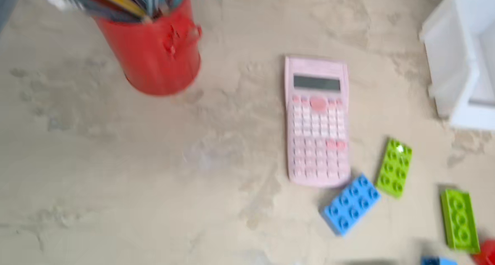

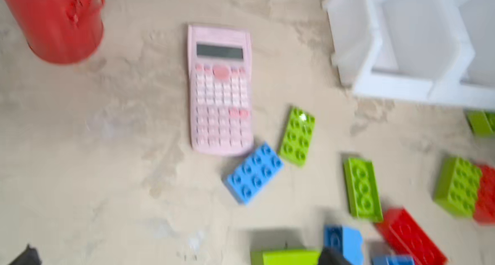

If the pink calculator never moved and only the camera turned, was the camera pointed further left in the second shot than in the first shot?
no
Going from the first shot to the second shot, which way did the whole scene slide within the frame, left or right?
left
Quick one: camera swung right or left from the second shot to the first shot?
left
